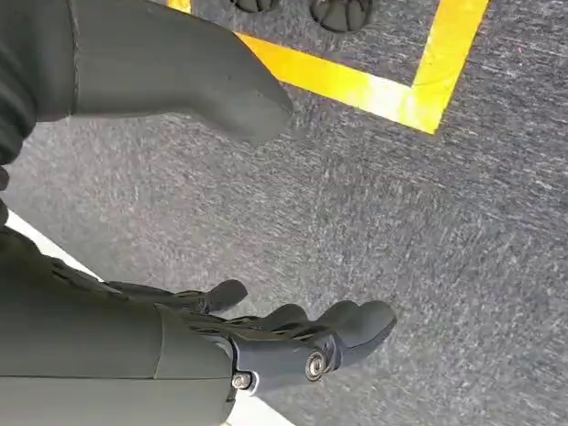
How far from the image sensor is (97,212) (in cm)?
124.3

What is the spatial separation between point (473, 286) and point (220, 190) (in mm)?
534

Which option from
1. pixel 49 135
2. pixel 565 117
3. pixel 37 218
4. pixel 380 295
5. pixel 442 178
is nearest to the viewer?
pixel 565 117

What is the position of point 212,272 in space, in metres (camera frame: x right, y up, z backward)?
(-0.186, -0.155, -1.035)

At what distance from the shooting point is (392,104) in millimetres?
584

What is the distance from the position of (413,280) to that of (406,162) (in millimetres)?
218

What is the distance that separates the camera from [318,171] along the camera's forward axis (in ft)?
2.325

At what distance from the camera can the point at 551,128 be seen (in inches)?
19.20

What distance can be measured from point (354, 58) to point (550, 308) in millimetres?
474

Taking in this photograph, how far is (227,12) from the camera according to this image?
0.666m

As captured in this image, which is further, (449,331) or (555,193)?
(449,331)

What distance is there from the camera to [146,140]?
3.113 feet

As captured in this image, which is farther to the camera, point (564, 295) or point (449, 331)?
point (449, 331)

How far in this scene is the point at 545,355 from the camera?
0.620 m

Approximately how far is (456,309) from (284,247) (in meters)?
0.353

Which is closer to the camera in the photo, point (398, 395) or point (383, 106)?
point (383, 106)

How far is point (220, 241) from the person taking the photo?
37.68 inches

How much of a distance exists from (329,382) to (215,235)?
0.451 meters

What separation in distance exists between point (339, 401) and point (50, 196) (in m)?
1.169

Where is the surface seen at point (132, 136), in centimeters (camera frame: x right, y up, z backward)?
(-37.0, 18.7, -97.3)

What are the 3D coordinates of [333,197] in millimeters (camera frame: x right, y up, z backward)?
(90, 27, -717)

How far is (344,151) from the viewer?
66.3cm

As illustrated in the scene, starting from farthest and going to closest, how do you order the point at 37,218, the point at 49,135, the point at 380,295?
1. the point at 37,218
2. the point at 49,135
3. the point at 380,295
